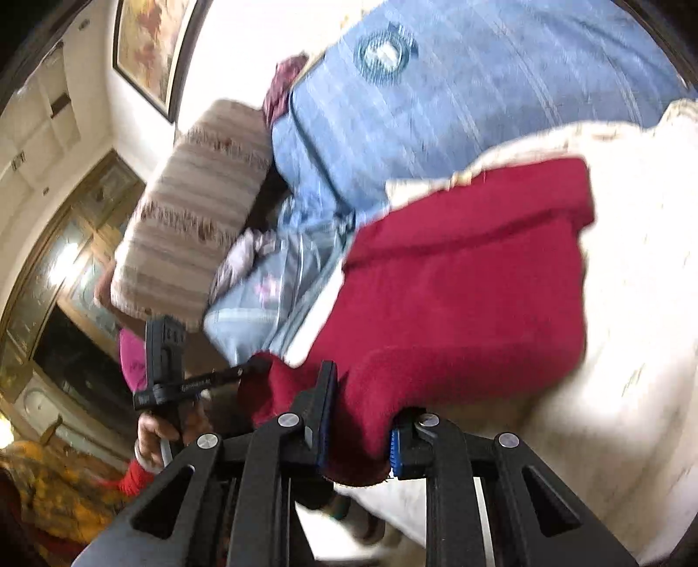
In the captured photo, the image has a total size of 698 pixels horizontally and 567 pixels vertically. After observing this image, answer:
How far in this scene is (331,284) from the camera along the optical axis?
532 millimetres

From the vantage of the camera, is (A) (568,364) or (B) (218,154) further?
(B) (218,154)

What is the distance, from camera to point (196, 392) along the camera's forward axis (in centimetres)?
23.3

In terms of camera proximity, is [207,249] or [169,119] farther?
[169,119]

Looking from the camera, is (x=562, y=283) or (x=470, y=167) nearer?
(x=562, y=283)

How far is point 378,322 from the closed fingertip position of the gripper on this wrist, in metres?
0.19

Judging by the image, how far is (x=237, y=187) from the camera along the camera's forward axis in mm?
691

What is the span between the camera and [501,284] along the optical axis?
8.56 inches

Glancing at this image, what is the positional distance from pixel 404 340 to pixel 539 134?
398mm

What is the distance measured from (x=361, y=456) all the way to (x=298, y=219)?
71.9 centimetres

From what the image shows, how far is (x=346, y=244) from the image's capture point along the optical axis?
2.231 feet

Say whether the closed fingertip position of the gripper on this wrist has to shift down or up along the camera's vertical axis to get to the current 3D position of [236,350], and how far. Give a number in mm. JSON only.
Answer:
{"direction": "down", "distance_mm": 84}

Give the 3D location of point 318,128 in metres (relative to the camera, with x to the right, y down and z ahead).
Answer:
(-0.095, -0.449, 0.606)

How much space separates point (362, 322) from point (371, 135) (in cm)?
43.5

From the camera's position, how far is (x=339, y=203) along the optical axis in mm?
684

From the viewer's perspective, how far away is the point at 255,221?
75.7 centimetres

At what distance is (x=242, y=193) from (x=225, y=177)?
0.08 metres

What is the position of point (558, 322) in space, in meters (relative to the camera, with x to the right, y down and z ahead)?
(0.147, 0.017, 0.152)

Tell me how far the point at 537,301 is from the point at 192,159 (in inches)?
33.81

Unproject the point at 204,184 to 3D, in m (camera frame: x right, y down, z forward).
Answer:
(-0.428, -0.326, 0.634)

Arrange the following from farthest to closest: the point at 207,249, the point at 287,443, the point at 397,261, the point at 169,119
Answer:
the point at 169,119 → the point at 207,249 → the point at 397,261 → the point at 287,443

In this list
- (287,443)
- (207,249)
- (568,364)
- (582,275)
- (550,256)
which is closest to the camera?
(287,443)

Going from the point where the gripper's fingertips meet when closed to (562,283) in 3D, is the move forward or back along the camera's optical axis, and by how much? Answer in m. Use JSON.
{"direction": "forward", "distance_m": 0.038}

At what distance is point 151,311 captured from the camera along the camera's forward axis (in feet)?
1.83

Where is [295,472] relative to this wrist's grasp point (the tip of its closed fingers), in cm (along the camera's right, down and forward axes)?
(-1.8, 1.4, -6.5)

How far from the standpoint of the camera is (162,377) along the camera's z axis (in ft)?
0.78

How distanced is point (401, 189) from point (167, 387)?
1.760ft
